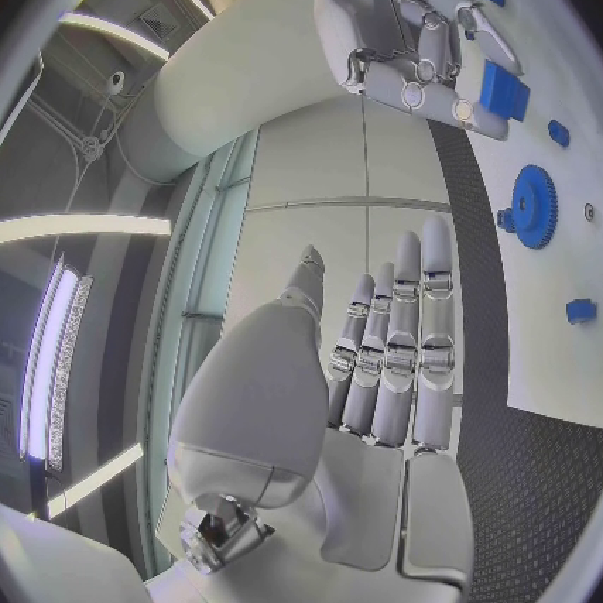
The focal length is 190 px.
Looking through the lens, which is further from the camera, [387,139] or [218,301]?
[218,301]

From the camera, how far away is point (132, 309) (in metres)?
1.325

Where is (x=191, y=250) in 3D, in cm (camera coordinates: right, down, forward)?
(-109.0, -41.6, 170.8)

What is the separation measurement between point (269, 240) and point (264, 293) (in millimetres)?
279

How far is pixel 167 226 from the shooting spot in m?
1.416

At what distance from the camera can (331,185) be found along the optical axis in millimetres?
1123

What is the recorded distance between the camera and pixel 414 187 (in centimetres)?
95.2

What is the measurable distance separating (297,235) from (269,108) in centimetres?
84.5

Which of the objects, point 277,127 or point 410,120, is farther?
point 277,127

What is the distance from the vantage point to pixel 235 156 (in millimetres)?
1983

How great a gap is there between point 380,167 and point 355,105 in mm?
597

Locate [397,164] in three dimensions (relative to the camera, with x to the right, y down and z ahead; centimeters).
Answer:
(59.3, -69.3, 100.7)

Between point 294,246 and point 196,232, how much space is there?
48.43 inches

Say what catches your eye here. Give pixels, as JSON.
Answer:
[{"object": "blue gear", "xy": [531, 204]}]

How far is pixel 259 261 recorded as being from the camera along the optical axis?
119.6cm

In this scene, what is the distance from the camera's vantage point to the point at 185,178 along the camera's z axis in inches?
62.09

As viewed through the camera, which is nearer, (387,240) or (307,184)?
(387,240)

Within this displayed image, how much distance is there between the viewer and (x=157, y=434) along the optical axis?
1.343 metres
